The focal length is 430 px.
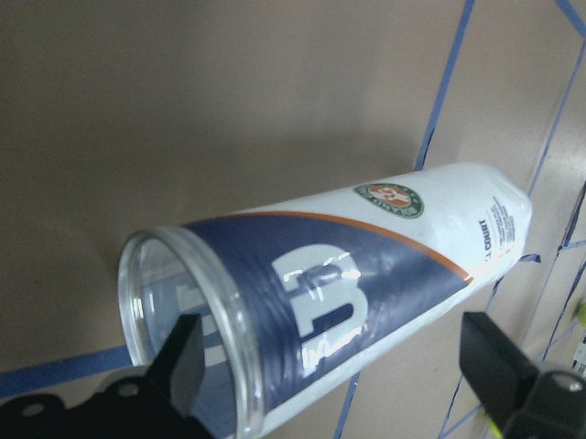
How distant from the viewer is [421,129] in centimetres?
26.1

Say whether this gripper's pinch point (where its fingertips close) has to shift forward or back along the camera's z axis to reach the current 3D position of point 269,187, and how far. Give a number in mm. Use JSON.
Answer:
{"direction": "forward", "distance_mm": 32}

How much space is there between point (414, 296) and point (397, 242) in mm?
21

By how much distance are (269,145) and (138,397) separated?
11.5 centimetres

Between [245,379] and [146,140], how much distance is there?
85 millimetres

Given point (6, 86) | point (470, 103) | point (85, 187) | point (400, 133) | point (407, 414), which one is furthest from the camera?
point (407, 414)

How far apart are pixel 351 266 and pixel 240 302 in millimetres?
43

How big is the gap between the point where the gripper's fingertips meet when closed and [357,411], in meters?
0.211

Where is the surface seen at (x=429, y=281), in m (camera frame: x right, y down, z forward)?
(0.049, 0.024, 0.163)

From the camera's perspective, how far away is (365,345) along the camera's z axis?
14.0 centimetres

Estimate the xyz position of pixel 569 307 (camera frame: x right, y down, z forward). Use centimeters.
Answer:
(53.3, 17.9, 84.7)

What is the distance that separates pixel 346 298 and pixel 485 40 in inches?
9.04

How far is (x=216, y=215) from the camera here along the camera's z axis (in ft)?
0.577

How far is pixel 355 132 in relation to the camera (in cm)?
22.0

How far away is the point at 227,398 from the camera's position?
0.132m

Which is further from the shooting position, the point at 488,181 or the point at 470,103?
the point at 470,103

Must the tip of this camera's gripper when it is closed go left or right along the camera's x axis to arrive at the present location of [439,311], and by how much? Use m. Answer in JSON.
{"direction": "right", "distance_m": 0.047}

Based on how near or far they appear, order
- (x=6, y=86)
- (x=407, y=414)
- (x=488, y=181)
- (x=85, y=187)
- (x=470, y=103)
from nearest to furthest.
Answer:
1. (x=6, y=86)
2. (x=85, y=187)
3. (x=488, y=181)
4. (x=470, y=103)
5. (x=407, y=414)

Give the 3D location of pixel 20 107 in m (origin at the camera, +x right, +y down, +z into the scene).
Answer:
(-0.077, -0.030, 0.117)

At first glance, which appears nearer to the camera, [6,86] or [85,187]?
[6,86]

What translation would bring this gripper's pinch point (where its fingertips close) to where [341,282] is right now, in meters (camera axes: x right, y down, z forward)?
(0.001, -0.019, -0.026)

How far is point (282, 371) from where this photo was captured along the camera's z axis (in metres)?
0.115

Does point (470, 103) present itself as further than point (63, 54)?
Yes

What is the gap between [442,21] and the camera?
239 millimetres

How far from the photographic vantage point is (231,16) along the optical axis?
15.1 cm

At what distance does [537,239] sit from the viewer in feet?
1.742

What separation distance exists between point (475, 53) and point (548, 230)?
37.0 centimetres
